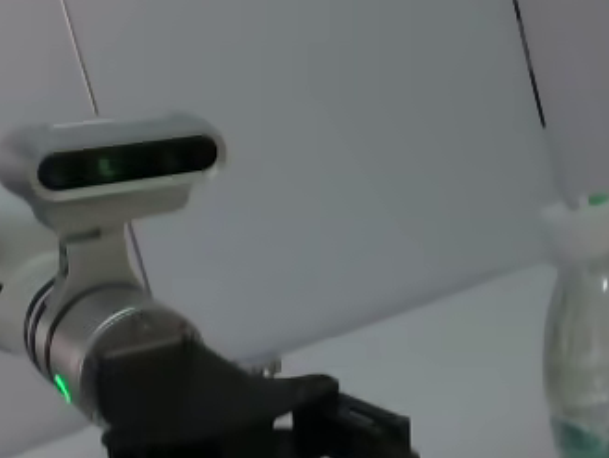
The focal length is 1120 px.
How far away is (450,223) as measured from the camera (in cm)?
104.3

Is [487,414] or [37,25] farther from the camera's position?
[37,25]

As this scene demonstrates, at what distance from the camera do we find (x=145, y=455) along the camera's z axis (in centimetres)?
45.5

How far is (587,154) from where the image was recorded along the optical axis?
3.308 feet

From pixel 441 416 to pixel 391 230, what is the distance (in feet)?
0.982

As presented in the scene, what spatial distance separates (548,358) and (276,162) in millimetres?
578

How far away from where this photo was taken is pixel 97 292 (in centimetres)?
53.7

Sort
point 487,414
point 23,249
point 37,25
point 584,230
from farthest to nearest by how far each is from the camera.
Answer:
point 37,25 > point 487,414 > point 23,249 > point 584,230

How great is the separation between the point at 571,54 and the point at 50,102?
1.475 feet

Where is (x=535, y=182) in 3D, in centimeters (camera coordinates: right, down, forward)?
(22.1, -4.4, 106.4)

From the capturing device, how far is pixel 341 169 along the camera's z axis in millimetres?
1005

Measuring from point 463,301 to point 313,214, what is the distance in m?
0.160

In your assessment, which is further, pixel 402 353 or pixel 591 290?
pixel 402 353

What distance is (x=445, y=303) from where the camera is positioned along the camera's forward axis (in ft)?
3.392

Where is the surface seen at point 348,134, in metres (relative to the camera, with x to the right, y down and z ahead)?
(0.040, -0.085, 1.003)

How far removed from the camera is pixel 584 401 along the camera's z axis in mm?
414

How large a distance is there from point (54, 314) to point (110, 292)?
0.028 meters

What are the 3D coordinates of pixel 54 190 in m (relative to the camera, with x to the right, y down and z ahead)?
(-0.109, -0.017, 0.494)

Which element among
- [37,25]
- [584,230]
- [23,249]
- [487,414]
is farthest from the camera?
[37,25]

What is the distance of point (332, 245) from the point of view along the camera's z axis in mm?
1011

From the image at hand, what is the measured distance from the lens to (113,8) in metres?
0.929

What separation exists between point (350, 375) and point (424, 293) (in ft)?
0.575

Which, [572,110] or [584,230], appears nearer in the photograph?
[584,230]
